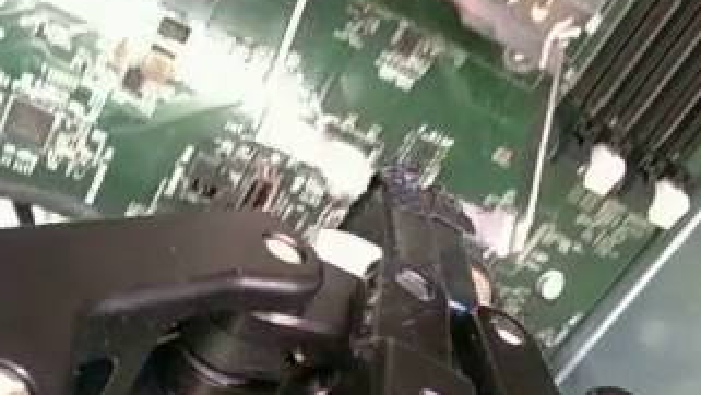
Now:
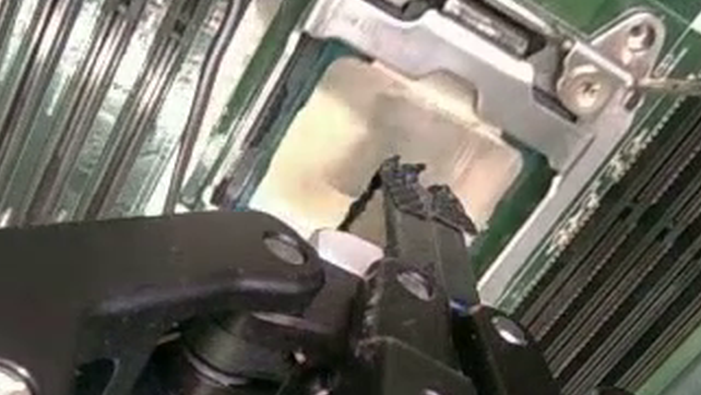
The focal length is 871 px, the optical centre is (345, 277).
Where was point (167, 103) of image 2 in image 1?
out of view
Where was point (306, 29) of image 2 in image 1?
out of view
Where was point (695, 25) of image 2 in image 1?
out of view
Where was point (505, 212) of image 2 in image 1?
out of view
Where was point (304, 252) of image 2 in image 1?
on the gripper
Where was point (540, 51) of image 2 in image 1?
out of view
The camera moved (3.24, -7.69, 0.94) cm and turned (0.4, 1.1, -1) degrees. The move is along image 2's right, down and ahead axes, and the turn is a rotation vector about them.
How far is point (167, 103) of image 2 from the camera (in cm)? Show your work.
Match in image 1: out of view, so can't triangulate
Depth by eye ≈ 16.4 cm
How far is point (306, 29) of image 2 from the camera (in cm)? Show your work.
Match in image 1: out of view, so can't triangulate
Depth by eye ≈ 15.3 cm
